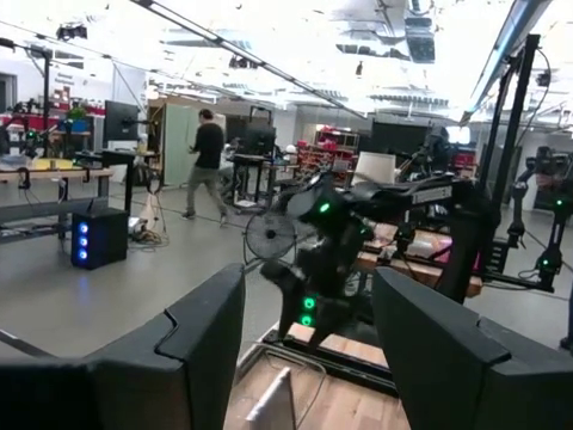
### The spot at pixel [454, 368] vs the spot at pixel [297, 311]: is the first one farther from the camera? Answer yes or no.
no

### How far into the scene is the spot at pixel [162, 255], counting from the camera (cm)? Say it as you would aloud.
four hundred thirty-five centimetres

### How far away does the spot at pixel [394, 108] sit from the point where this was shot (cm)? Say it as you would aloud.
five hundred eighty centimetres

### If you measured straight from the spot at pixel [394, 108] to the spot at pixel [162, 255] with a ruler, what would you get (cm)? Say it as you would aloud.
three hundred ninety-two centimetres

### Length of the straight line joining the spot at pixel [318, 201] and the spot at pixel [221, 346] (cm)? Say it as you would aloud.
forty-nine centimetres

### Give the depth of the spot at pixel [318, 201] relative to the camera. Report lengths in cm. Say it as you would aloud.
fifty-six centimetres

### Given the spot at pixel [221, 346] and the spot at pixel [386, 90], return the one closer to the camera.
the spot at pixel [221, 346]

